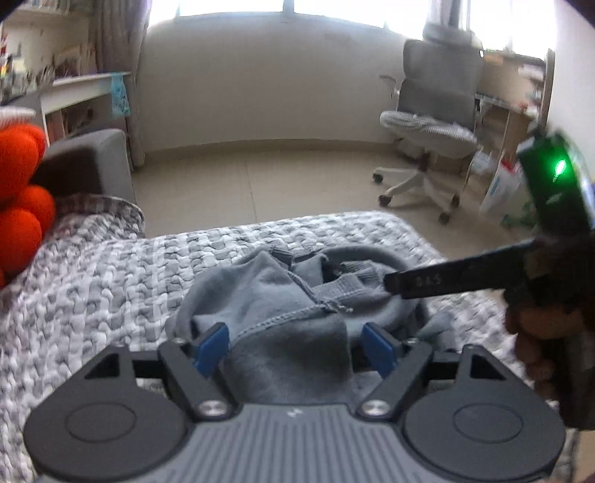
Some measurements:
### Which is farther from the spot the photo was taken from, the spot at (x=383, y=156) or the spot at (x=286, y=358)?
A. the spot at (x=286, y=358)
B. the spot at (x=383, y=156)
B. the spot at (x=383, y=156)

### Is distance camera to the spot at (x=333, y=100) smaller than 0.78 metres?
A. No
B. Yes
A. No

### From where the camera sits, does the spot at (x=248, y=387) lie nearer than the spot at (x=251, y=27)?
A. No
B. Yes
B. Yes

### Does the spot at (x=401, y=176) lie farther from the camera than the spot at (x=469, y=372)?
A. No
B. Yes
B. Yes

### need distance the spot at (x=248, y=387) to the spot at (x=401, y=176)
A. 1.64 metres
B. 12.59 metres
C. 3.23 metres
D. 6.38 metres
A. 1.64 metres

